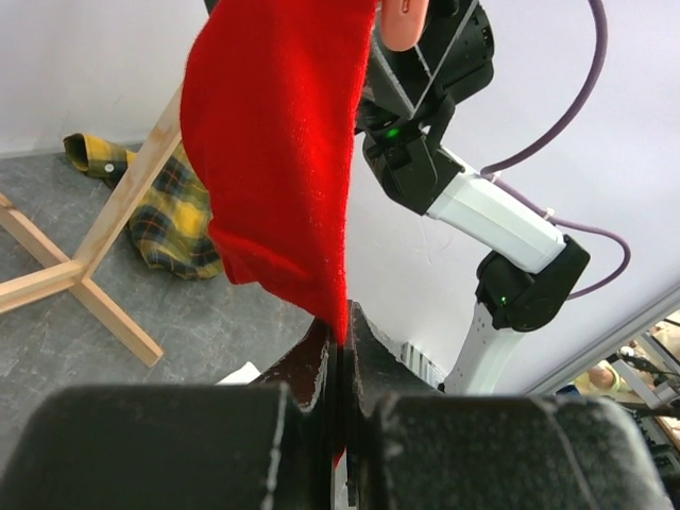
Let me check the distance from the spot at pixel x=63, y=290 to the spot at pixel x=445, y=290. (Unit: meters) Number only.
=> 0.730
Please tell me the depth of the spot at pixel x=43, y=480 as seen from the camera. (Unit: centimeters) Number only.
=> 3.0
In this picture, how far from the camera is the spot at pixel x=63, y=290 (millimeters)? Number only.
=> 472
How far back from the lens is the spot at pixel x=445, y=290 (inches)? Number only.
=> 37.3
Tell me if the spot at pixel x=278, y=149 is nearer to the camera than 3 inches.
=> no
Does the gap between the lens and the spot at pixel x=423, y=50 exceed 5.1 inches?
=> yes
